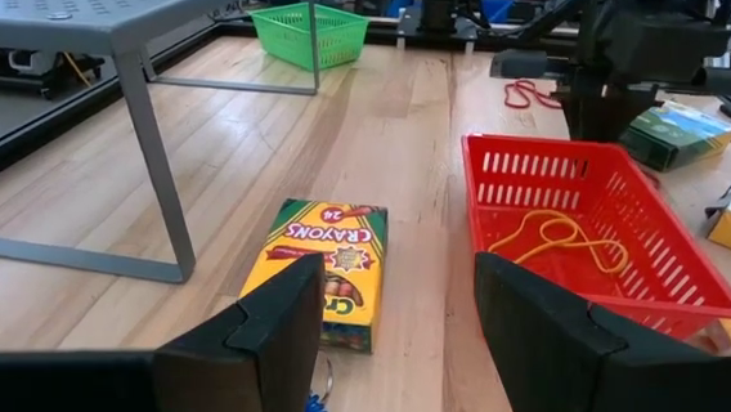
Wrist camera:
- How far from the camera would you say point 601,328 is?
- 6.5 centimeters from the camera.
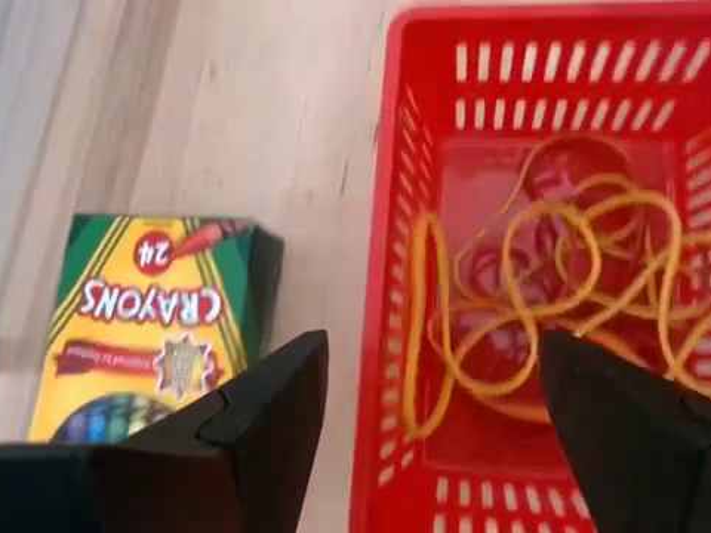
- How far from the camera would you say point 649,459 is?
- 6.5 centimeters from the camera.
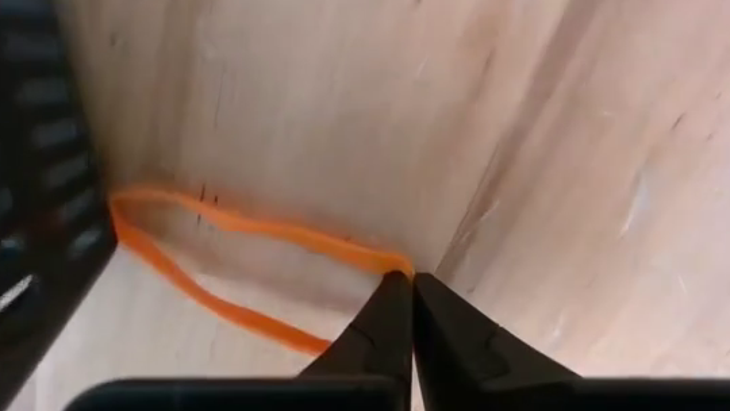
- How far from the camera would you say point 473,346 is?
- 6.7 centimeters from the camera.
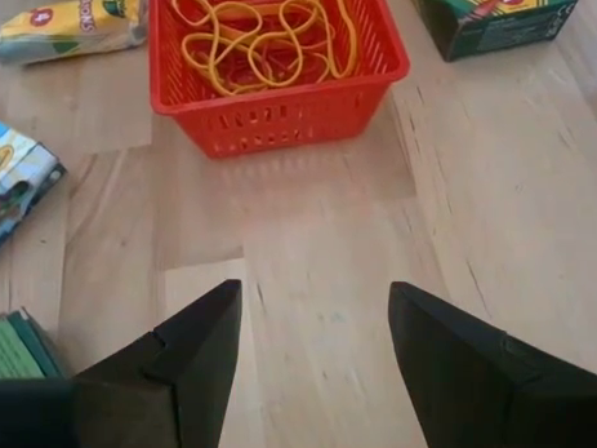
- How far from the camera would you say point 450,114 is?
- 24.5 centimeters from the camera.
